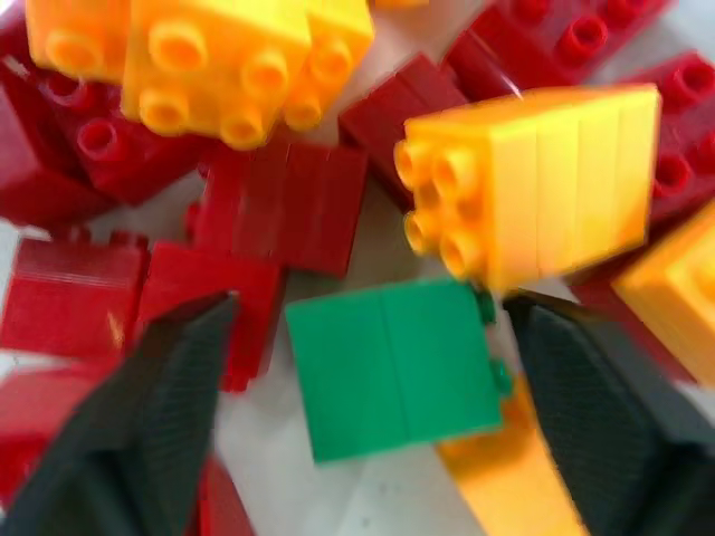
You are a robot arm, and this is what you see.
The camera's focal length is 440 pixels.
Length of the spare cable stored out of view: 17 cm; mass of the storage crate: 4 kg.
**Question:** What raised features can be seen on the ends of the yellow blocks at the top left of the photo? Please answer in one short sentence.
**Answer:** The ends of the yellow blocks have round studs with hollow centres.

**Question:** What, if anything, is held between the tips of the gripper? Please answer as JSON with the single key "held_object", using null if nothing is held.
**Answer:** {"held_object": null}

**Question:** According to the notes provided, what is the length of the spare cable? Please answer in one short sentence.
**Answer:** The spare cable is 17 cm long.

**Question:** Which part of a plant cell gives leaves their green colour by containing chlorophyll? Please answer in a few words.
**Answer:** The chloroplasts

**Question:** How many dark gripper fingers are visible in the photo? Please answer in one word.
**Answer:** Two

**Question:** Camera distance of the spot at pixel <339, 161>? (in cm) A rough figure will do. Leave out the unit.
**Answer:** 10

